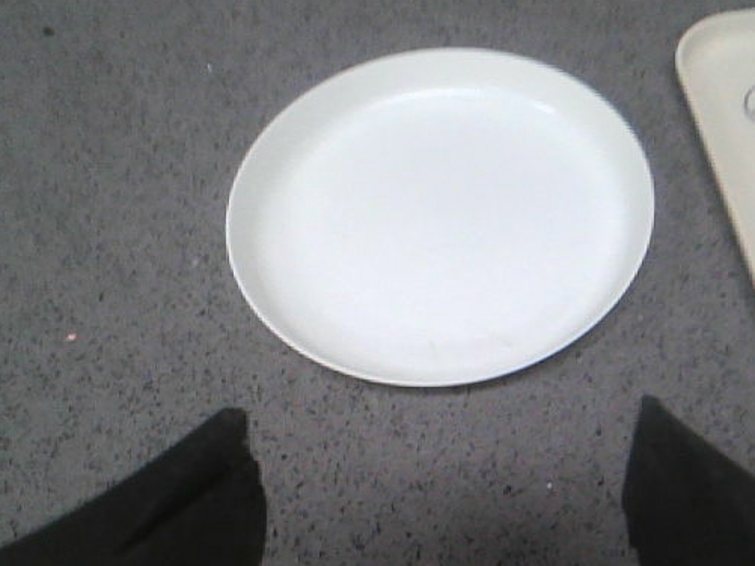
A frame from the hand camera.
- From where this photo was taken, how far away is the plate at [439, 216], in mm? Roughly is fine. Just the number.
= 343
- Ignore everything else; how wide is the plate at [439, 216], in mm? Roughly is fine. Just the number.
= 184
